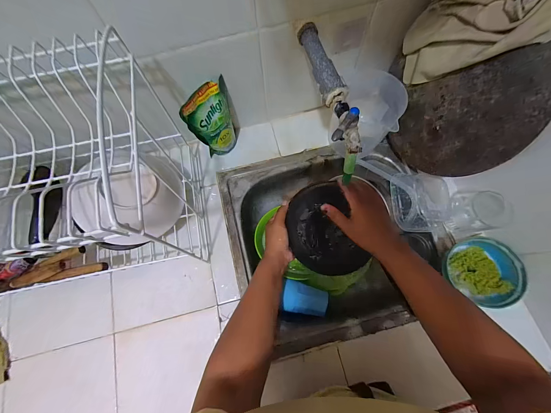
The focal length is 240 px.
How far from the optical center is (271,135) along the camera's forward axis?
22.30 inches

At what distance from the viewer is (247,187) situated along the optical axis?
53.5 cm

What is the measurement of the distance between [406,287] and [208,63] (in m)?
0.524

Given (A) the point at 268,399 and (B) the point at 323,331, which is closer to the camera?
(A) the point at 268,399

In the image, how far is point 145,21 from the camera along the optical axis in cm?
86.4

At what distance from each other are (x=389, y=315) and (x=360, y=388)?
14.8cm

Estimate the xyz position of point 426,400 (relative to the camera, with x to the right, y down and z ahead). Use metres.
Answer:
(0.264, 0.339, 0.419)

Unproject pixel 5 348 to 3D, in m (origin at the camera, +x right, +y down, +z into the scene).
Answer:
(-0.494, 0.260, 0.438)

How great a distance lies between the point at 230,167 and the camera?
54.4 centimetres

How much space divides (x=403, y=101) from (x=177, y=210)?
0.468 m

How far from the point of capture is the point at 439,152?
1.355 feet

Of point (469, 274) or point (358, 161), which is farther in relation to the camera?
point (358, 161)

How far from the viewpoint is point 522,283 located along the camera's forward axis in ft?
1.276

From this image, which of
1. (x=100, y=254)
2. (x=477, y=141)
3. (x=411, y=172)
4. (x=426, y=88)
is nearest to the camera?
(x=477, y=141)

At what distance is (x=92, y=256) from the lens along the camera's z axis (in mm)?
445

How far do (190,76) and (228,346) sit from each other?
0.477m

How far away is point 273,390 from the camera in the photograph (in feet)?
1.242

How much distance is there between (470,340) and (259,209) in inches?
17.79

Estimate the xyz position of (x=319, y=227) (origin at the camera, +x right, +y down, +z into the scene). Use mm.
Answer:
(79, 38, 429)

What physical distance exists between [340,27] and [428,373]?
62.4 centimetres

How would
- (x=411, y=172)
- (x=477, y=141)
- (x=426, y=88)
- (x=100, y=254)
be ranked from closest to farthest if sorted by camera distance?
(x=477, y=141) → (x=426, y=88) → (x=100, y=254) → (x=411, y=172)

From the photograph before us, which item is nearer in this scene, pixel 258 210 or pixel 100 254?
pixel 100 254

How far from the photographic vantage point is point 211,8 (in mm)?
1026
